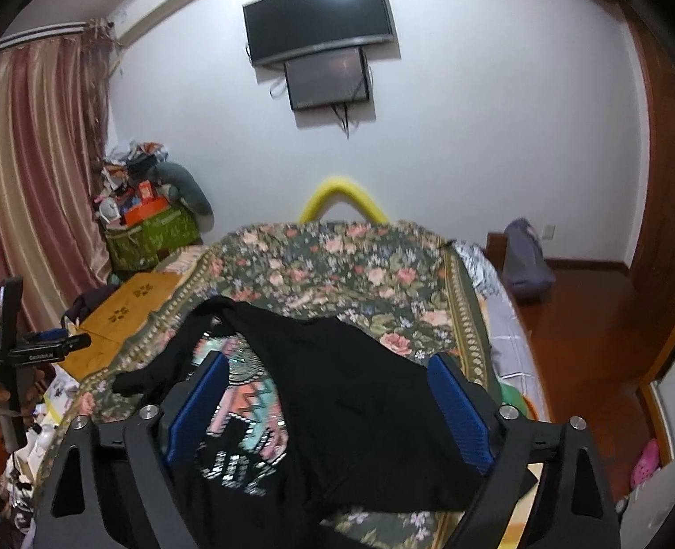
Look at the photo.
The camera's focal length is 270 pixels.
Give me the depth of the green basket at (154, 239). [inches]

About 52.6 inches

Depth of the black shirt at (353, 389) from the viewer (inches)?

About 11.4 inches

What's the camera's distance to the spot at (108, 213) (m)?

About 1.354 meters

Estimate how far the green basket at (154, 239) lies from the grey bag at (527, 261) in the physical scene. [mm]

About 2019 millimeters

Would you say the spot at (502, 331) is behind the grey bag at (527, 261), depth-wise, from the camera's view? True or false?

False

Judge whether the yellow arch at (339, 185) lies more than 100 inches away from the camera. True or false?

False

